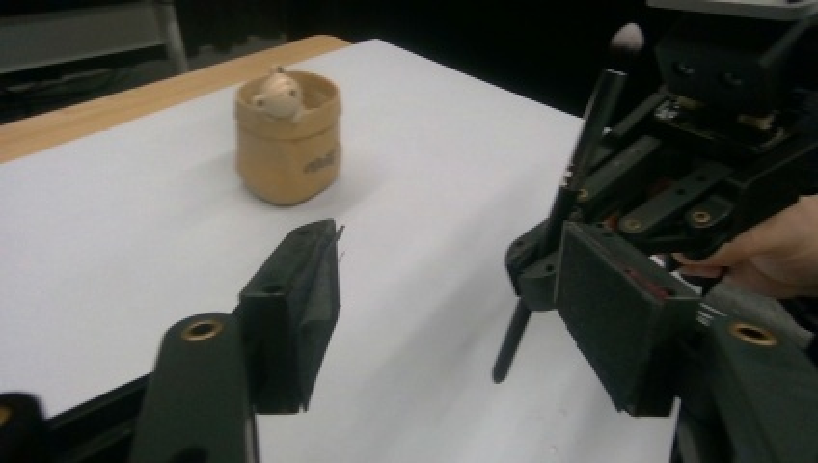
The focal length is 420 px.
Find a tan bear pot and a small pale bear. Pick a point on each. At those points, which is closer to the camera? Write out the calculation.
Tan bear pot: at (288, 155), depth ≈ 30.4 cm
Small pale bear: at (280, 97), depth ≈ 26.9 cm
Depths: 26.9 < 30.4
Closer to the camera: small pale bear
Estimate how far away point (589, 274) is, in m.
0.089
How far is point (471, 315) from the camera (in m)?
0.281
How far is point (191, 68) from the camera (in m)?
2.034
